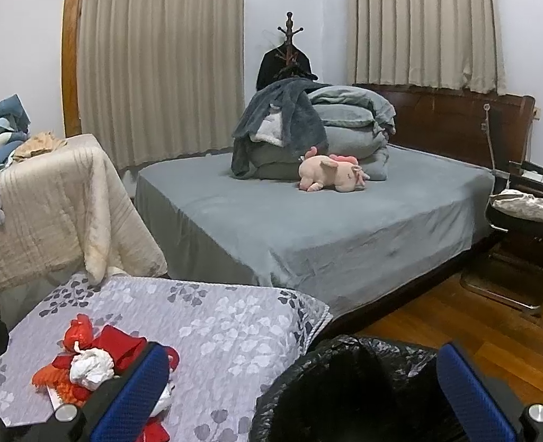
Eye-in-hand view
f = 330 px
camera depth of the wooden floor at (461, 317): 1187 mm.
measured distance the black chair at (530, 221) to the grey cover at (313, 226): 972 mm.
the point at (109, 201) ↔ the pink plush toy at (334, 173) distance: 930 mm.
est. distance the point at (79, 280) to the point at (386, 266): 993 mm.
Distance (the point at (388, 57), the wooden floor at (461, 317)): 2242 mm.
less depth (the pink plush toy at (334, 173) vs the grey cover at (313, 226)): The grey cover.
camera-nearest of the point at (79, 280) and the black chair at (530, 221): The point at (79, 280).
